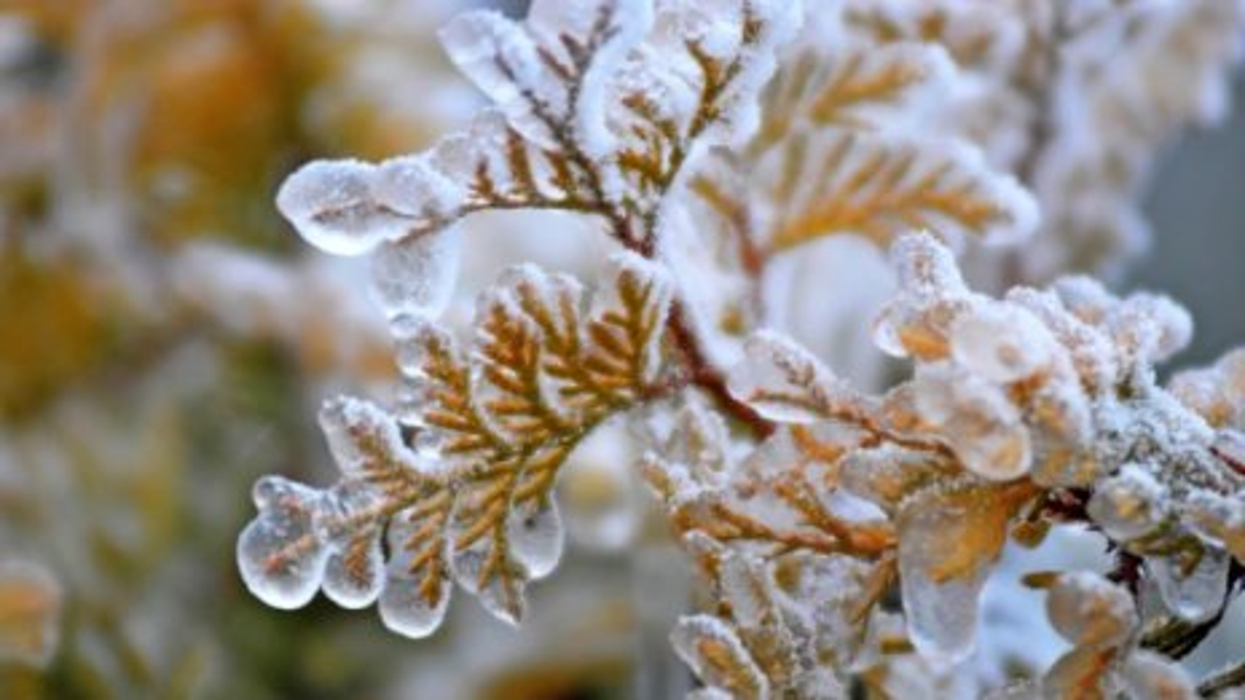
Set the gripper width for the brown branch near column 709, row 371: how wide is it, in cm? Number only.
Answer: 0.3
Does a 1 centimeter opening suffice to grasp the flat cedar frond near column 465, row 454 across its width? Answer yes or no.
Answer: No
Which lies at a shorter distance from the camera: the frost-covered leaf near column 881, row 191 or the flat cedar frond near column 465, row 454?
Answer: flat cedar frond
